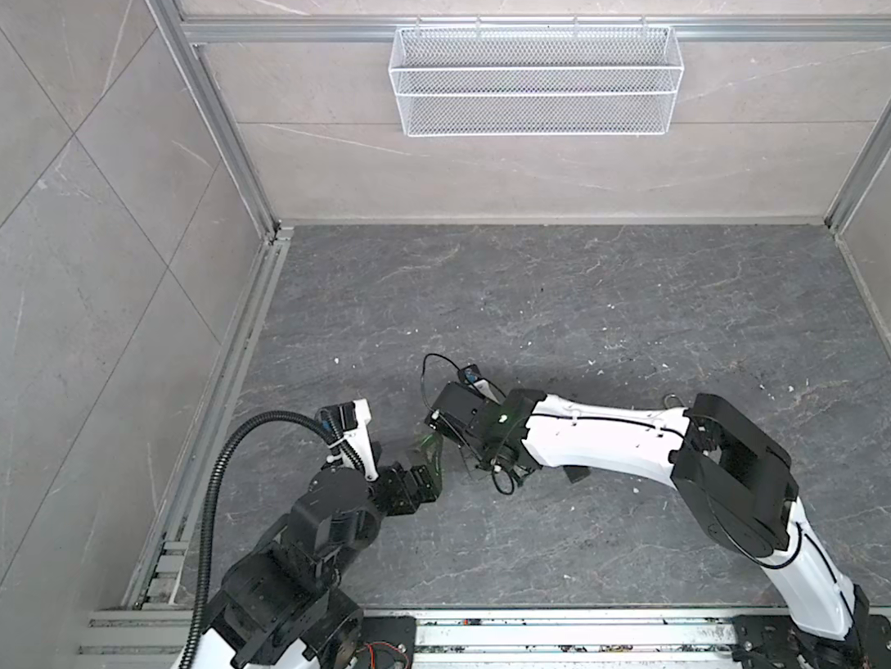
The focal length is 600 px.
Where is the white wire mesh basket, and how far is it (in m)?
(449, 89), 1.023 m
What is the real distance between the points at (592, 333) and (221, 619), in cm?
69.0
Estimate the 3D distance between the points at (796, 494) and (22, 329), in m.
0.835
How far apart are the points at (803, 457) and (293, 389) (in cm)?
82.4
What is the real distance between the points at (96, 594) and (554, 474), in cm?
62.8
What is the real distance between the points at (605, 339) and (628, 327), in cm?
5.1
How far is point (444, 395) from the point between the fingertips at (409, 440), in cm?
10.6
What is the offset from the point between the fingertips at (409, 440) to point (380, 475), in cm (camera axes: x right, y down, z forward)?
-1.2, 0.9, -10.7
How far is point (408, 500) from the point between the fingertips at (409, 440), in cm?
11.1
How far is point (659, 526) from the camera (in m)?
0.852
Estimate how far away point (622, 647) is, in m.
0.762
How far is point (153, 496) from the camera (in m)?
0.905
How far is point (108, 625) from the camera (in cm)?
78.1
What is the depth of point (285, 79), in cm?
101.7
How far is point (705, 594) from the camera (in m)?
0.794
